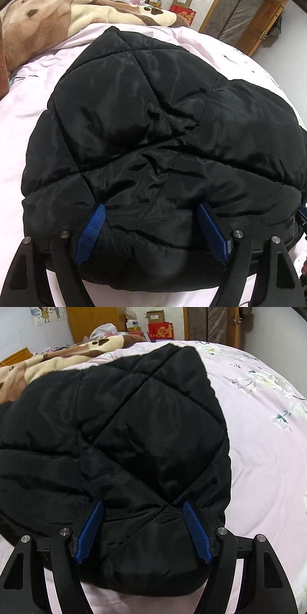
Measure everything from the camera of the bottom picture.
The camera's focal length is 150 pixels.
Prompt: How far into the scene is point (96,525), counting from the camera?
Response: 0.09 m.

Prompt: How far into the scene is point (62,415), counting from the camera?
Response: 0.13 m.

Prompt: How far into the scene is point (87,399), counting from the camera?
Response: 0.13 m.

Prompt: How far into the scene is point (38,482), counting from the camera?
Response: 0.11 m.

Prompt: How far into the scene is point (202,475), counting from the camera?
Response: 0.12 m.

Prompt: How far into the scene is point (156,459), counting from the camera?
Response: 0.12 m.

